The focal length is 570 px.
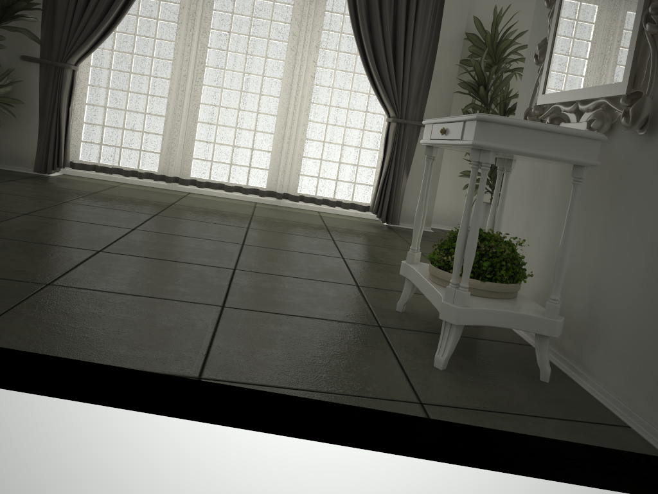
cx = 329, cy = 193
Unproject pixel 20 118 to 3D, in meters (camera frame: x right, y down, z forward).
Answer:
(-2.62, -0.63, 4.82)

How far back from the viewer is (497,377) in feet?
5.88

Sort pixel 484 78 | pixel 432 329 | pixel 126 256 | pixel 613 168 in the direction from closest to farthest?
pixel 613 168, pixel 432 329, pixel 126 256, pixel 484 78

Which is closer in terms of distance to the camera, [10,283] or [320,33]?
[10,283]

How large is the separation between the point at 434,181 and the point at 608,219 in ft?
10.9

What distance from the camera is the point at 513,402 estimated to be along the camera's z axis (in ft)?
5.29

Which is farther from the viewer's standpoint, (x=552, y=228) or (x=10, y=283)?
(x=552, y=228)

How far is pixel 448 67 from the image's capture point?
16.7 feet

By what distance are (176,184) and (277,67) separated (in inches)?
55.9

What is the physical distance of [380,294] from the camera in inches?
103

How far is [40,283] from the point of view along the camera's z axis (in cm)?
200

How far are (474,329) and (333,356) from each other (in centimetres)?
78

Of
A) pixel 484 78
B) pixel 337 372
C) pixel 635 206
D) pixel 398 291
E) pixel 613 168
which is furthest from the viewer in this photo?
pixel 484 78

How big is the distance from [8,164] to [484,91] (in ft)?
13.3

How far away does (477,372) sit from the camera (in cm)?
181

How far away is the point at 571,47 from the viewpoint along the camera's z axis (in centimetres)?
215

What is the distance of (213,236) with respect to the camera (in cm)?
335

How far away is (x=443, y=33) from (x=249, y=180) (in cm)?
216

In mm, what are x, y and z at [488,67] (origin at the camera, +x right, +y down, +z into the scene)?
(1409, -1110, 5025)

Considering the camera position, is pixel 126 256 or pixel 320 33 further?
pixel 320 33

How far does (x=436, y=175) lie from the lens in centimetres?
519

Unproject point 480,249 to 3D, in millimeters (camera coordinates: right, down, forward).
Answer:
(524, 195, 1957)

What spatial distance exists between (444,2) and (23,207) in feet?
12.3
